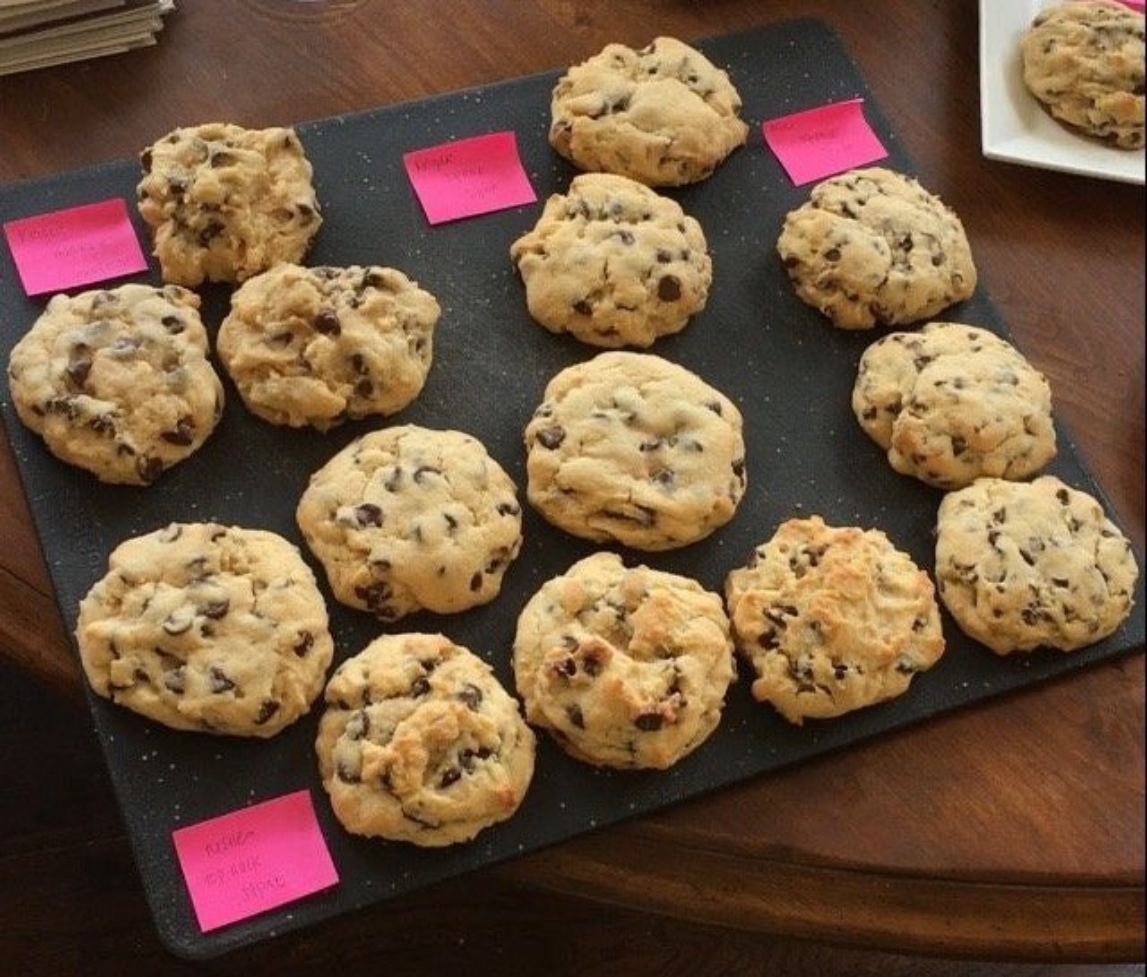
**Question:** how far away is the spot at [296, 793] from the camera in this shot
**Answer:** It's about 77.8 cm away.

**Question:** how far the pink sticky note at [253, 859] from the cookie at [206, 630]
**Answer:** Around 8.4 cm.

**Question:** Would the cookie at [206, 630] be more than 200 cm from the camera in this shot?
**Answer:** no

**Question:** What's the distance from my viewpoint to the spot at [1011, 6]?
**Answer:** Close to 98.5 cm.

